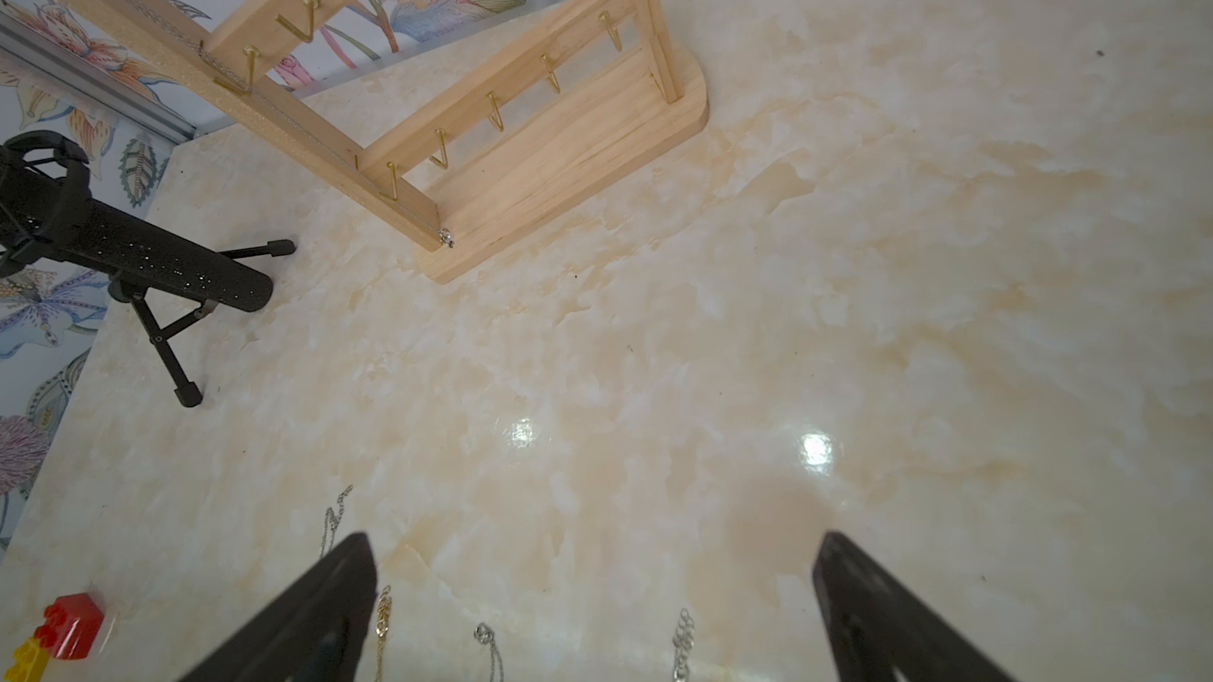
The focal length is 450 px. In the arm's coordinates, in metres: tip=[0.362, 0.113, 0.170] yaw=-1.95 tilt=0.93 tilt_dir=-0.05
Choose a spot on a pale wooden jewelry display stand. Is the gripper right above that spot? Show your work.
Pale wooden jewelry display stand: pixel (619, 118)
Where the gripper would land: (715, 534)
Offset right in the picture ≈ -0.041 m
Offset up in the picture ≈ 0.252 m
Picture right, in the arm's axes = (cos(yaw), sin(yaw)) = (cos(-1.95), sin(-1.95)) = (-0.370, -0.929)
Picture up, in the arm's axes = (-sin(yaw), cos(yaw)) = (0.929, -0.370)
Move = offset right × picture right + offset up × picture up = -0.041 × (-0.370, -0.929) + 0.252 × (0.929, -0.370) = (0.249, -0.055) m
Goal = tip + move = (0.362, 0.113) + (0.249, -0.055) = (0.611, 0.058) m
Length of the move = √(0.249² + (-0.055)²) = 0.255 m
Lined up (within 0.02 m)? 0.255 ≥ 0.02, so no
